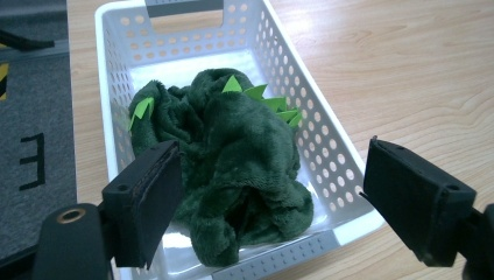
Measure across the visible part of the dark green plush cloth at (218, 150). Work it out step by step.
True size ≈ 16.2 cm
Endpoints: (182, 89), (273, 242)
Size in pixels = √((273 − 182)² + (242 − 89)²) = 178 px
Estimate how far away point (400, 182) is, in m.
0.08
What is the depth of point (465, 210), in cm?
6.4
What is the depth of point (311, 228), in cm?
22.7
